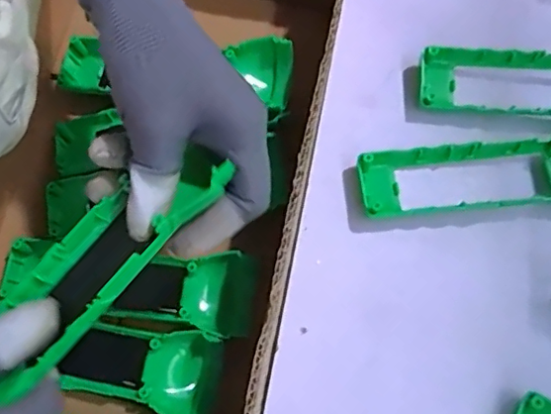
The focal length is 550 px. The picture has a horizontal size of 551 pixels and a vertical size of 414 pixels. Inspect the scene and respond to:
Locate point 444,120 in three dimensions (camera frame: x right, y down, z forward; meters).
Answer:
(0.112, -0.058, 0.377)

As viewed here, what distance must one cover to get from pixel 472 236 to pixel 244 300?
14.7cm

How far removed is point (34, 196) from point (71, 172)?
1.33 inches

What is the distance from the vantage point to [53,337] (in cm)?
25.9

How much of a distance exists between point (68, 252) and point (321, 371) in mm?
159

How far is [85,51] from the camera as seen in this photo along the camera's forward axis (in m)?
0.400

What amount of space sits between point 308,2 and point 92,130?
0.655ft

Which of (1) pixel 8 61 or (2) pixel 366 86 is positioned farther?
(2) pixel 366 86

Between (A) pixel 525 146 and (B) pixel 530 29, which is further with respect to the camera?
(B) pixel 530 29

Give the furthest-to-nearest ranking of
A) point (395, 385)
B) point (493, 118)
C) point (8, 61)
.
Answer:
point (493, 118)
point (395, 385)
point (8, 61)

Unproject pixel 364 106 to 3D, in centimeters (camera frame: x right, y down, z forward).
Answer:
(6.0, -6.9, 38.4)

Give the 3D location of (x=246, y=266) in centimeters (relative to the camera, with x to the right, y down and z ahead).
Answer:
(-1.9, 3.7, 35.1)

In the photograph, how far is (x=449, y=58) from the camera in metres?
0.379

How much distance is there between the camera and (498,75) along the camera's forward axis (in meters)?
0.389

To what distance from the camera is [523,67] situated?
1.254 ft

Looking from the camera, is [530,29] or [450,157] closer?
[450,157]

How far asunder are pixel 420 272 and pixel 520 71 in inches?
6.16

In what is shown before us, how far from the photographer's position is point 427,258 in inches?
13.87

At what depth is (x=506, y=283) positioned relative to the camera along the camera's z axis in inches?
13.73

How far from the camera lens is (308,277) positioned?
34.6cm

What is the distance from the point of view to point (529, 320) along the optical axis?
13.33 inches

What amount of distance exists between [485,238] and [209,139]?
0.197 m

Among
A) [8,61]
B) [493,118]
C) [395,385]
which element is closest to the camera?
[8,61]
